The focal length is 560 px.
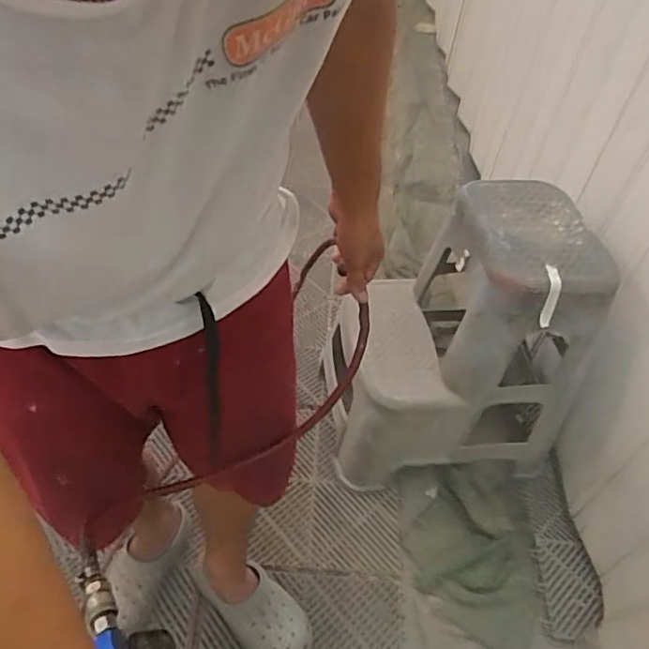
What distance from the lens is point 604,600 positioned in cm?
112.4

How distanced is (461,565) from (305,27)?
1205 millimetres

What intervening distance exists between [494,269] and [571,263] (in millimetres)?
135

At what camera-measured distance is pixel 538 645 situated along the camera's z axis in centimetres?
113.9

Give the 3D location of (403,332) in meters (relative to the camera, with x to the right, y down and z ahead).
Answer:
(0.179, 0.018, 1.272)

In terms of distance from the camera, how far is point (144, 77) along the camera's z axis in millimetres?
237

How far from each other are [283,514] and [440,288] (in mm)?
832

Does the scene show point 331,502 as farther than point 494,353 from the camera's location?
Yes

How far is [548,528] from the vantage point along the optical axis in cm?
129.4

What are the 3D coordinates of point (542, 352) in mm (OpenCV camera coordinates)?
(553, 70, 1431)

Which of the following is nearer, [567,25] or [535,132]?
[567,25]

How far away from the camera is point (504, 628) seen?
1.16m

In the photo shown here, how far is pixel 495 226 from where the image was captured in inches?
41.77

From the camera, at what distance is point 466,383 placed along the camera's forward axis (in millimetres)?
1114

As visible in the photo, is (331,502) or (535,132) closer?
(331,502)

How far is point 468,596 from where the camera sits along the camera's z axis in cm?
119.5

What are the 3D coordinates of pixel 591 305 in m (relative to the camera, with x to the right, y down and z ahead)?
(0.472, -0.034, 0.998)

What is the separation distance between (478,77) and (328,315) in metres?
1.14

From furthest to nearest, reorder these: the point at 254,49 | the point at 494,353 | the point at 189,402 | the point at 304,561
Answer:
the point at 304,561 > the point at 494,353 > the point at 189,402 > the point at 254,49

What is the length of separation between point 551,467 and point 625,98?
2.743 ft

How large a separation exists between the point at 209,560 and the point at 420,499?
1.713 ft

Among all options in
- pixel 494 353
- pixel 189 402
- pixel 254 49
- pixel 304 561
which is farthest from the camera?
pixel 304 561

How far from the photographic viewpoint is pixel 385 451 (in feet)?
4.04
